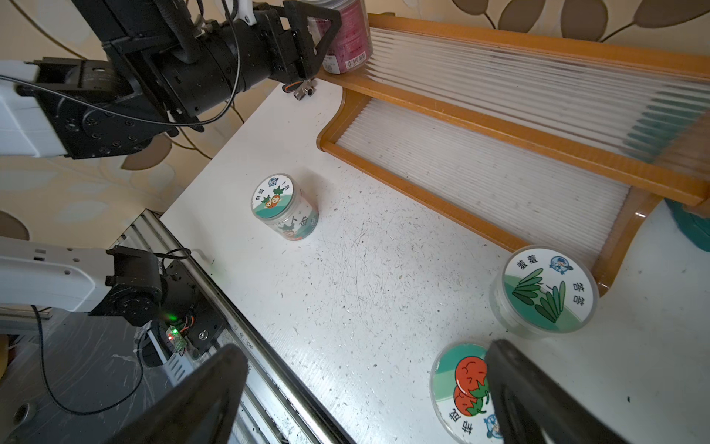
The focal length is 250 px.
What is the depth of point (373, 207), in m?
0.446
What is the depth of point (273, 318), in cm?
41.1
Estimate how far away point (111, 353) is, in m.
0.467
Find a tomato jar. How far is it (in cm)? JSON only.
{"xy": [282, 207], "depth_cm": 38.9}
